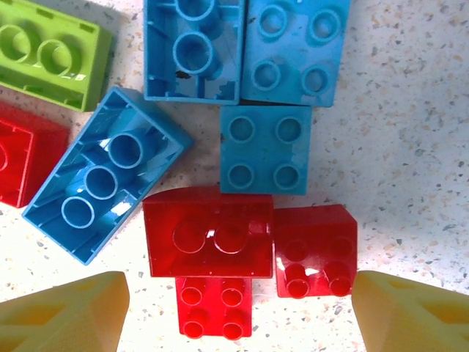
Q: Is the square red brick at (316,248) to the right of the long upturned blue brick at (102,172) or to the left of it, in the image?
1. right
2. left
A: 1
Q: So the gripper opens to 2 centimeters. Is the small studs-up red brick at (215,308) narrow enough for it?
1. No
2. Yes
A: 1
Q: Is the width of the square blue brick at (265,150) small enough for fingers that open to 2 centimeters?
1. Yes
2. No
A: 2
